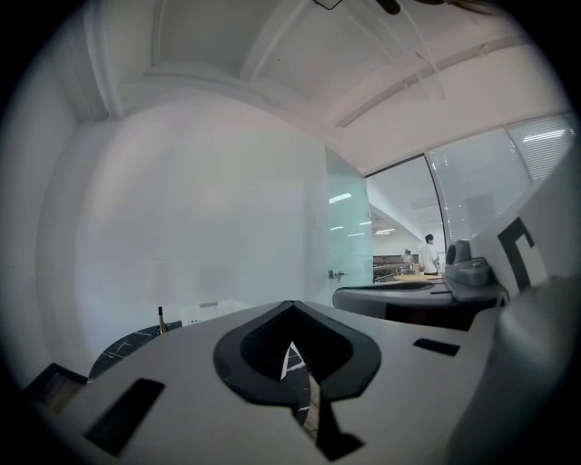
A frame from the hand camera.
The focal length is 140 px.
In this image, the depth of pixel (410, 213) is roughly 2.42 m.
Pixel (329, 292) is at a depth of 1.20 m.
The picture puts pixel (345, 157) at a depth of 2.09 m.
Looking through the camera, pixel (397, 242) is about 2.94 m away.
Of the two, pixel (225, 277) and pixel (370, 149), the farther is pixel (370, 149).
